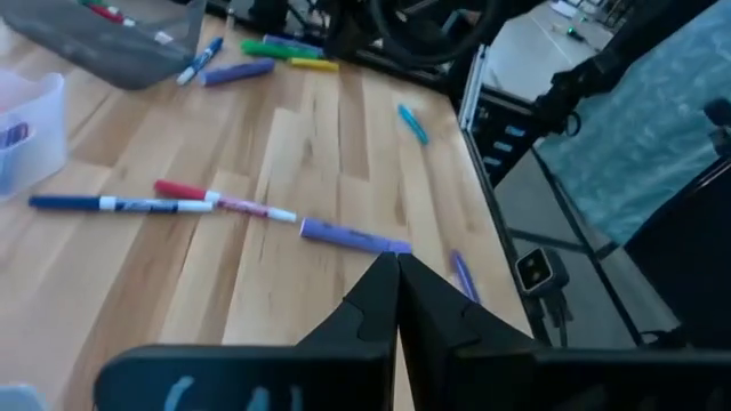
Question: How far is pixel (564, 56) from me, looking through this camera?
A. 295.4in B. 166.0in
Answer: B.

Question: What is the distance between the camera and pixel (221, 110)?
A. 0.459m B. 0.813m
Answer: A.

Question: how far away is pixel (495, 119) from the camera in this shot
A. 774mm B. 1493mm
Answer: A.

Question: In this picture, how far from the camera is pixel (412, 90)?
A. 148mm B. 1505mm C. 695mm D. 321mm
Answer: C.

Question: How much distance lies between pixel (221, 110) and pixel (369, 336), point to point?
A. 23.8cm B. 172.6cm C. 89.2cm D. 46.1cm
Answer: D.

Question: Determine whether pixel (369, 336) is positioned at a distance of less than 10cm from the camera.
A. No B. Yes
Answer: B.

